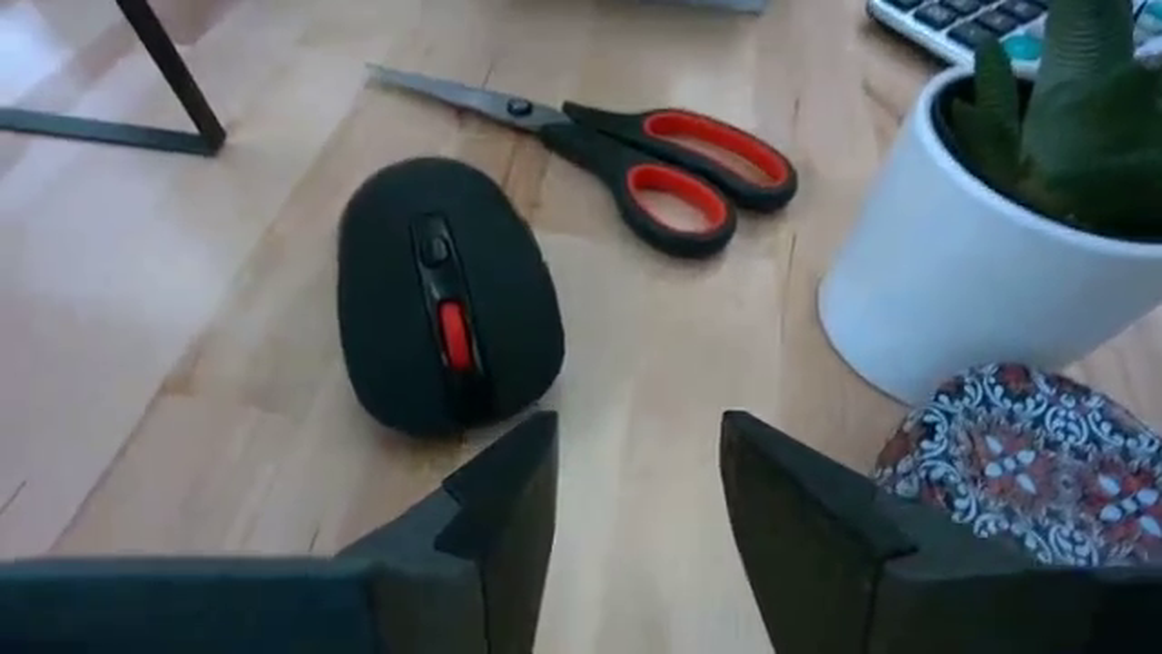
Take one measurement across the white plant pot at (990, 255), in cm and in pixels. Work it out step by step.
Real size: about 6.8 cm
Opposite edges: (877, 180), (1067, 362)
Size in the image = sqrt((1067 - 877)^2 + (362 - 180)^2) = 263 px
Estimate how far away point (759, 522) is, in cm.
8.7
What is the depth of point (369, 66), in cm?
27.9
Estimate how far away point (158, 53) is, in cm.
21.1
